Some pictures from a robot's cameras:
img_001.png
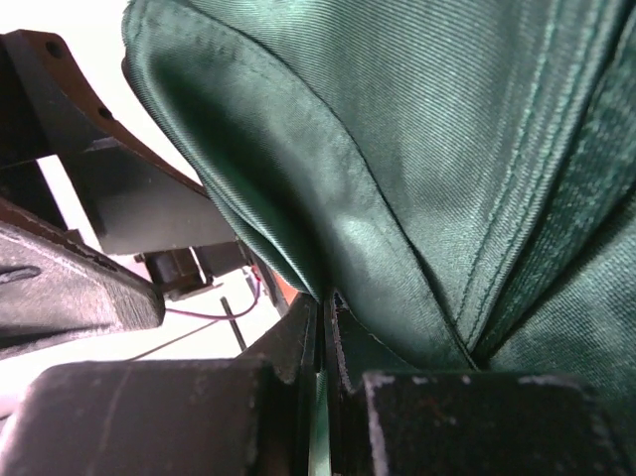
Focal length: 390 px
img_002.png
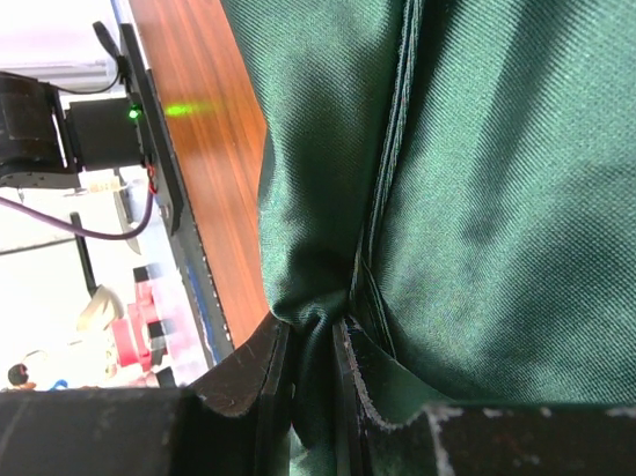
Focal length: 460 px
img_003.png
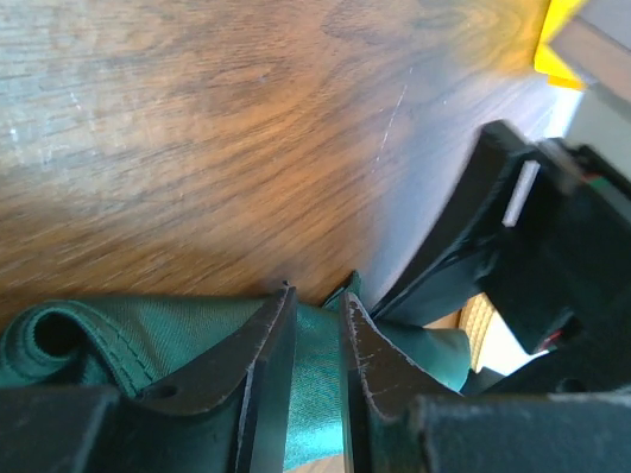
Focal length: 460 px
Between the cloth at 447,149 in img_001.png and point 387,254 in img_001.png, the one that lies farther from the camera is point 387,254 in img_001.png.
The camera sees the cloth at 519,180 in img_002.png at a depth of 8.3 cm.
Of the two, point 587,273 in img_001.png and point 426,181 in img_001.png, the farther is point 426,181 in img_001.png.
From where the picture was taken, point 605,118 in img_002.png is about 6.8 cm away.
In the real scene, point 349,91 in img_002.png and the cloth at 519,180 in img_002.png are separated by 4.3 cm, point to point.
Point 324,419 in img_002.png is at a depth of 11.9 cm.
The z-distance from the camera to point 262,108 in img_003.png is 11.6 cm.
